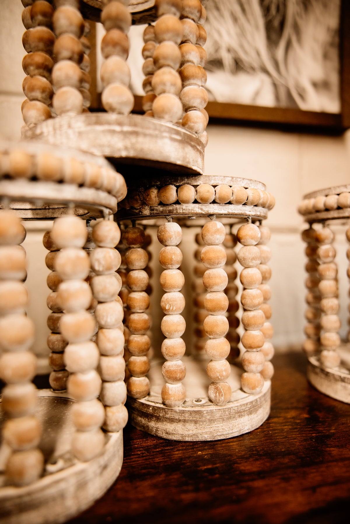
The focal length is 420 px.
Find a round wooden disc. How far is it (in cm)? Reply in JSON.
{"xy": [126, 141], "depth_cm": 30.1}
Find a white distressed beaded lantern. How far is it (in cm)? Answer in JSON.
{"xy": [214, 316], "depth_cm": 35.7}
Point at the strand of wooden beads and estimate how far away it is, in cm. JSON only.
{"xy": [80, 336], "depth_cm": 27.7}
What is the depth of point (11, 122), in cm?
51.9
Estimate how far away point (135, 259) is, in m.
0.38
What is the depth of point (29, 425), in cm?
25.9
